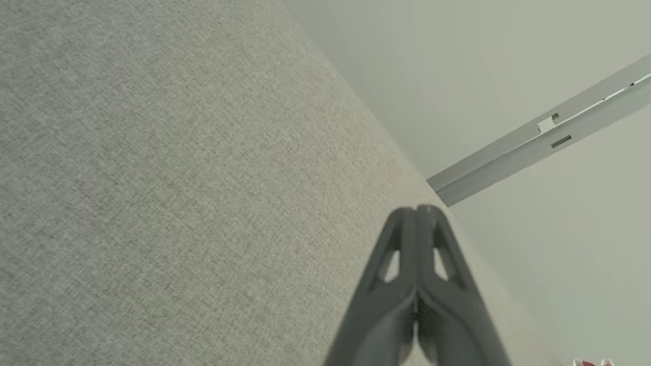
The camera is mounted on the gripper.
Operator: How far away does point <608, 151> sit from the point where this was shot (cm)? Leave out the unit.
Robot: 72.7
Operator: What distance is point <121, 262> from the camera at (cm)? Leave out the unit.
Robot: 19.8
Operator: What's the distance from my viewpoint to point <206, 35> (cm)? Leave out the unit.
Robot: 31.2
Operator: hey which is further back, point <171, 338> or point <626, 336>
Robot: point <626, 336>
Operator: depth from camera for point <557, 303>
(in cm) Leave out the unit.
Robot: 90.7
